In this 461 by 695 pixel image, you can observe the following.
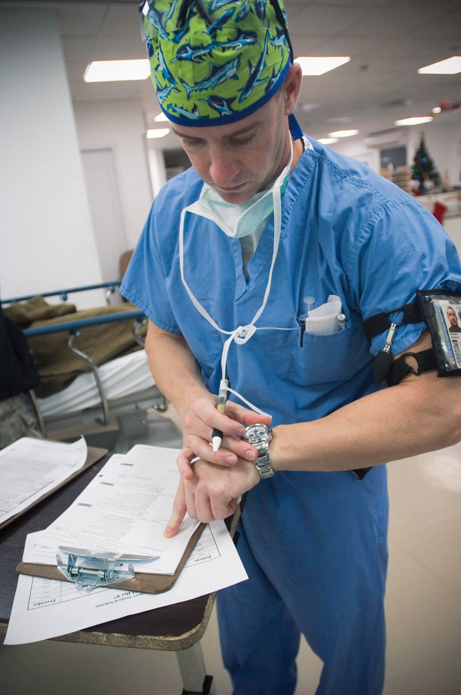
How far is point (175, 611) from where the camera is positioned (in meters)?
0.62

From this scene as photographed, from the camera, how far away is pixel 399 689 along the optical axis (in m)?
1.37

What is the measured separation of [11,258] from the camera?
3756mm

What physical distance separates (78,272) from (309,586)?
3.55m

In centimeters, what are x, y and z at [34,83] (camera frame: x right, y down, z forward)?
(-156, -210, 356)

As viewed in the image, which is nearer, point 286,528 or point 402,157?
point 286,528

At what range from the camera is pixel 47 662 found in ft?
5.21

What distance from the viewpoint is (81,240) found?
3.91 metres

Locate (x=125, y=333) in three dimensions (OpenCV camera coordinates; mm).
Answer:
(-640, -85, 2713)

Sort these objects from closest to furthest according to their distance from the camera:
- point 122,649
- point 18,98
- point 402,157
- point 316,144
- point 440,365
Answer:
point 440,365
point 316,144
point 122,649
point 18,98
point 402,157

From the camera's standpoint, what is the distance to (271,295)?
0.86m

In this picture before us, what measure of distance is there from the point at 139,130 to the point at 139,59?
1.59 metres

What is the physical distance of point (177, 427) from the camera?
122 inches

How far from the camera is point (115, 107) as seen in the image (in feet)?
19.7

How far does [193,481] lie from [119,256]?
244 inches

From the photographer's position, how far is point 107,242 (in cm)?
641

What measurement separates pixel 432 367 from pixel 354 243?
0.81 ft

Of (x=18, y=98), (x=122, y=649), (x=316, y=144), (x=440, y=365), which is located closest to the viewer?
(x=440, y=365)

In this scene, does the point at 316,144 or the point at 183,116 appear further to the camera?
the point at 316,144

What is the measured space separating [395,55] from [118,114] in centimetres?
367

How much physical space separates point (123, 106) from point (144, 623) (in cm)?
664

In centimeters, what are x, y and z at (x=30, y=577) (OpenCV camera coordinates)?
(-32, 36, 71)

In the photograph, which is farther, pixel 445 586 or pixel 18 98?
pixel 18 98
